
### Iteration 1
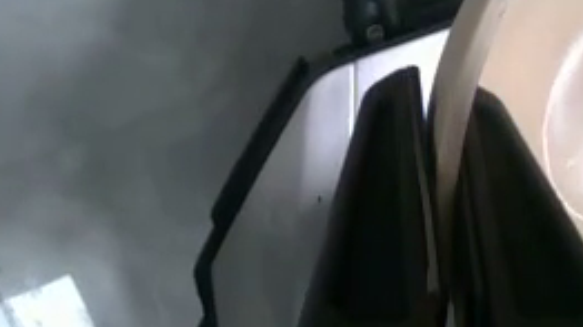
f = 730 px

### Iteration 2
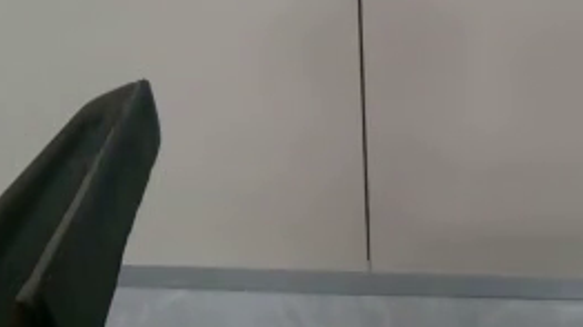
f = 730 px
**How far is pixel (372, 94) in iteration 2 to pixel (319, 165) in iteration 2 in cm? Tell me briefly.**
They're about 9.9 centimeters apart.

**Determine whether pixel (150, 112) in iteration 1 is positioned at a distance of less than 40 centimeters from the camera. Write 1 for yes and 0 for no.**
0

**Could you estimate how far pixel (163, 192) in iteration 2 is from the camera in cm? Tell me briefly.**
Around 72.3 centimeters.

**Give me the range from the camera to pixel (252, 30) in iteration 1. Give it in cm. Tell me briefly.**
Roughly 63.3 centimeters.

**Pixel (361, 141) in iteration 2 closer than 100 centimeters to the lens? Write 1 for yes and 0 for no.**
1

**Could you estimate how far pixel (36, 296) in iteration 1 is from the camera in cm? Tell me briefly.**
Looks like 71.5 centimeters.

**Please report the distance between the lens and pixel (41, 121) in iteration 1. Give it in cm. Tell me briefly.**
I'd estimate 65.0 centimeters.

